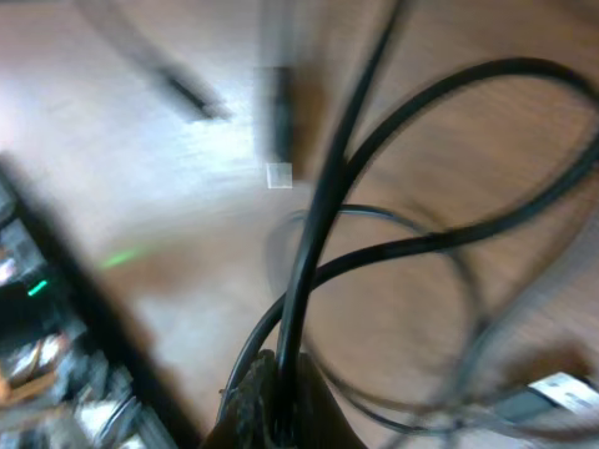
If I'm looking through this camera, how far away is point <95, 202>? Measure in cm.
31.4 cm
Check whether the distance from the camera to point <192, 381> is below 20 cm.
no
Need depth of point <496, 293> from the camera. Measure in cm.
13.8 cm
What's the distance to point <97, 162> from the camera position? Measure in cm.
29.6 cm
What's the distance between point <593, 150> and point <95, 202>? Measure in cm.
31.5 cm
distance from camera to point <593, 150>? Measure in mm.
112 mm
